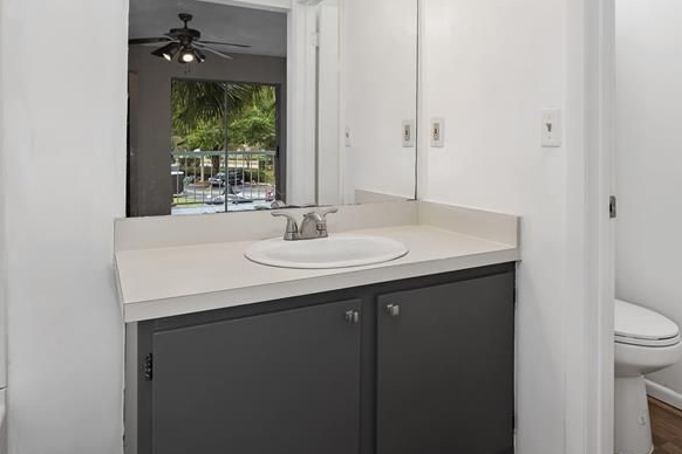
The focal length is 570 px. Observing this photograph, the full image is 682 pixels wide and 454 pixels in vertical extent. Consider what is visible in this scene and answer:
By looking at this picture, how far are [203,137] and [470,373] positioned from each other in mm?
1137

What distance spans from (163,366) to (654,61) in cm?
224

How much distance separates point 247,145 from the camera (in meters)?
1.97

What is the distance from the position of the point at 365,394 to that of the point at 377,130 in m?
1.05

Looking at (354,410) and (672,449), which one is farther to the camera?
(672,449)

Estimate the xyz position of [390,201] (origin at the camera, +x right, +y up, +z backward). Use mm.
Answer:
(201, 100, -2210)

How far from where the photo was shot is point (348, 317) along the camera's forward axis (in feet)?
4.83

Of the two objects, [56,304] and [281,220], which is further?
[281,220]

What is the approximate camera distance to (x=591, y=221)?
151 centimetres

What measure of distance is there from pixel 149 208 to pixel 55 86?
42 cm

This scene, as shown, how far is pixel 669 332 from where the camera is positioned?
1910 mm

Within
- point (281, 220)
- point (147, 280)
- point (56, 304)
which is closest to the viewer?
point (147, 280)

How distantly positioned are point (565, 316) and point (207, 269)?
39.5 inches

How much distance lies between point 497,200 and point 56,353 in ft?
4.57

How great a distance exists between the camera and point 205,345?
1313mm

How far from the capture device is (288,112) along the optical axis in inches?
79.6

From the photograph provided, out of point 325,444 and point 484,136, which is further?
point 484,136

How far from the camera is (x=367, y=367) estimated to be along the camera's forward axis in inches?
60.1

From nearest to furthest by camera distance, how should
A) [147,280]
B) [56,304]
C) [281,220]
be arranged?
[147,280]
[56,304]
[281,220]

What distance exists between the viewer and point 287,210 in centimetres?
204

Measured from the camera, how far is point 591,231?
1518 mm

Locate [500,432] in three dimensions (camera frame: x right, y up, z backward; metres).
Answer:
(0.51, -0.65, -1.79)

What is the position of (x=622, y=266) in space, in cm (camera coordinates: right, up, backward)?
(132, -18, -253)
